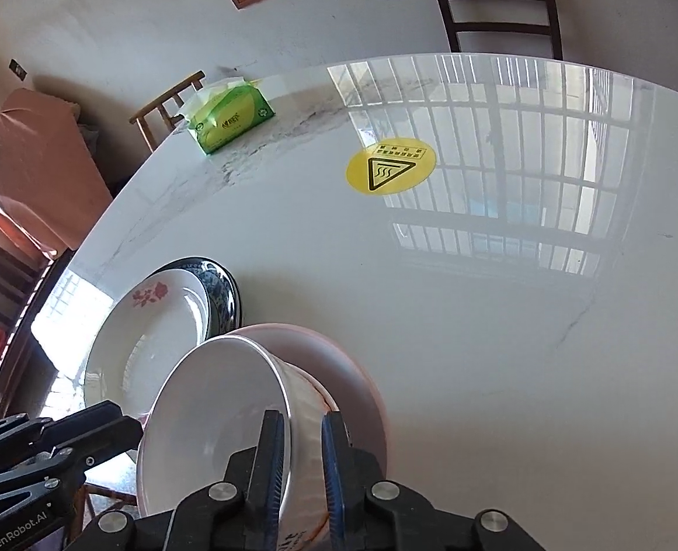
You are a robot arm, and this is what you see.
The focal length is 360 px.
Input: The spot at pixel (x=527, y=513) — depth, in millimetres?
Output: Estimated at 151 mm.
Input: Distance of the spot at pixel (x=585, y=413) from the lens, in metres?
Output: It's roughly 0.171 m from the lens.
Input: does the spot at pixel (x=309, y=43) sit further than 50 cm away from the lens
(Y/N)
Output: Y
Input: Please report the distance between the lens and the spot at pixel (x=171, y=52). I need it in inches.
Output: Estimated at 49.6 in.
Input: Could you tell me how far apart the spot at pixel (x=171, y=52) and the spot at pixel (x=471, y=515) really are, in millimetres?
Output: Around 1783 mm.
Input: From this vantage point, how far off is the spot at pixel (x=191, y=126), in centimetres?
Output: It's 52.7 cm away.
